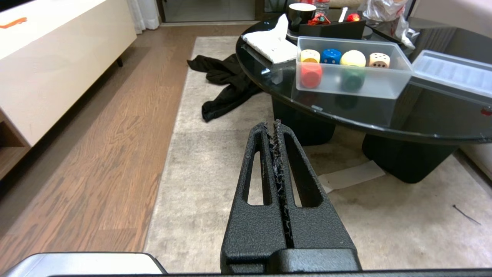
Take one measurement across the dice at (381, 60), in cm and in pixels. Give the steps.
Real size ≈ 4.8 cm
Edges: (369, 59), (389, 61)
Size in the image = √((389 − 369)² + (61 − 59)²) = 20 px
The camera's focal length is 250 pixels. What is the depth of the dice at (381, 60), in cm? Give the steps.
Distance from the camera = focal length × real size ÷ size in the image = 250 × 4.8 ÷ 20 = 60.0 cm
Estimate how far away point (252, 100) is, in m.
1.333
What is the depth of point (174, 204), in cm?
85.6
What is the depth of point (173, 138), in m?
1.107
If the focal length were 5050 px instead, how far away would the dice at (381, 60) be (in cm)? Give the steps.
Distance from the camera = focal length × real size ÷ size in the image = 5050 × 4.8 ÷ 20 = 1212.0 cm
